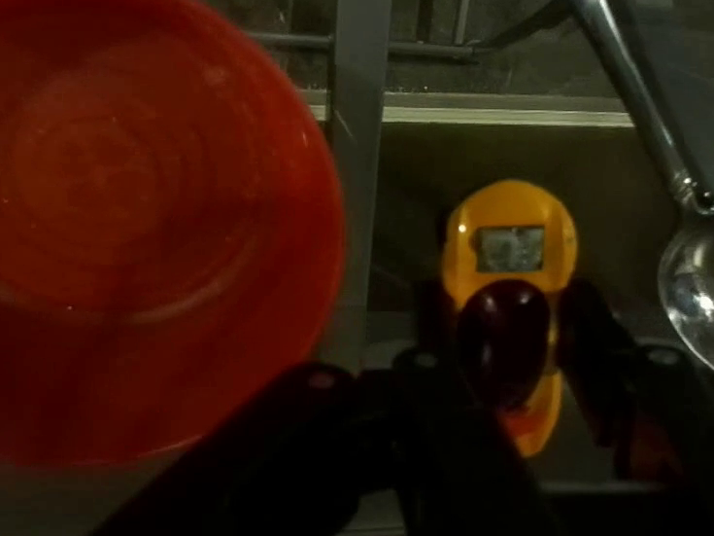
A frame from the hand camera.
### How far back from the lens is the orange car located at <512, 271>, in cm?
15.9 cm

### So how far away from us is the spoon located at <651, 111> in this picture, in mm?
198 mm

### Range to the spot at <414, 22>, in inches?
36.0 in

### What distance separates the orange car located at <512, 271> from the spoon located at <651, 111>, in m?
0.077 m

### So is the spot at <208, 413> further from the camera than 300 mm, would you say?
nope

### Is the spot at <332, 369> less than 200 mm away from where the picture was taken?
yep

